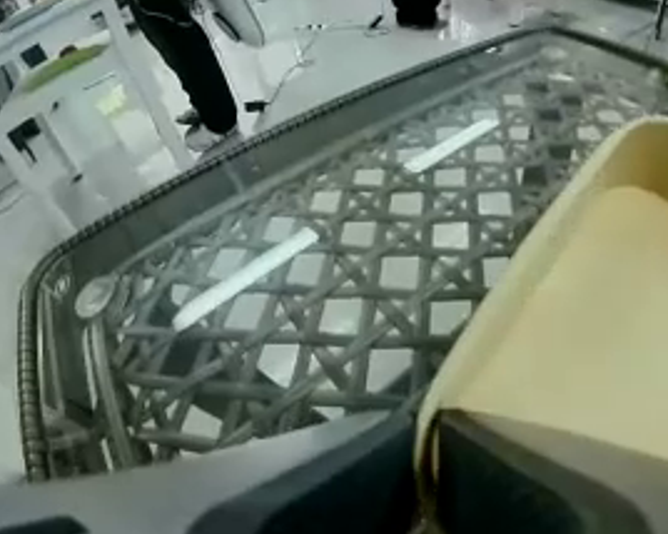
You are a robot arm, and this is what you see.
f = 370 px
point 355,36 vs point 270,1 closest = point 355,36
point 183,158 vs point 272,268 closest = point 272,268
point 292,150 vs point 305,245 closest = point 305,245
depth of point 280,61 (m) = 2.3
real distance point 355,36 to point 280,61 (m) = 0.6
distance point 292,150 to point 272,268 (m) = 0.1
